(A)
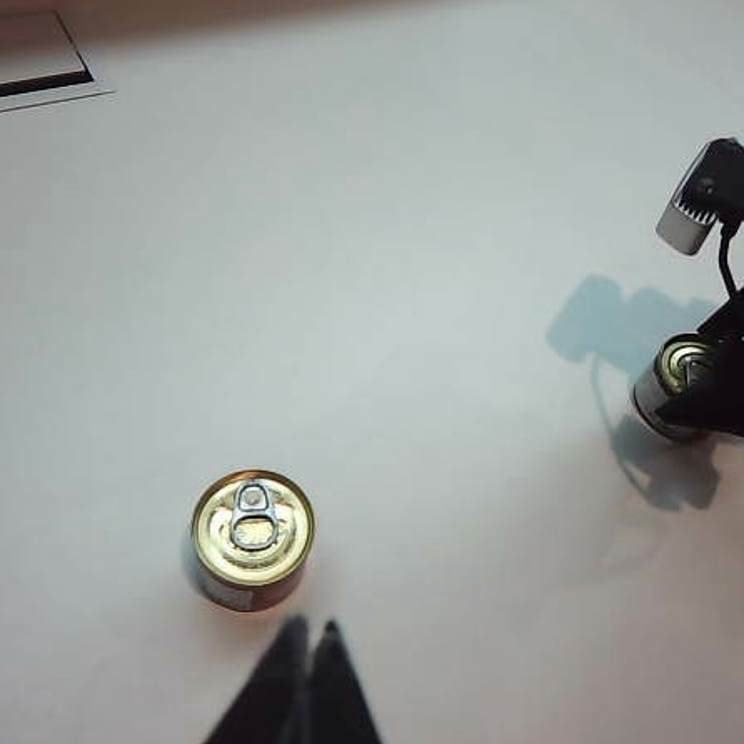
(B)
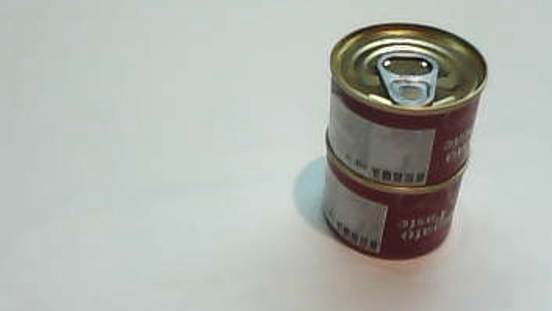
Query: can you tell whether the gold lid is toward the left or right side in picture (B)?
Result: right
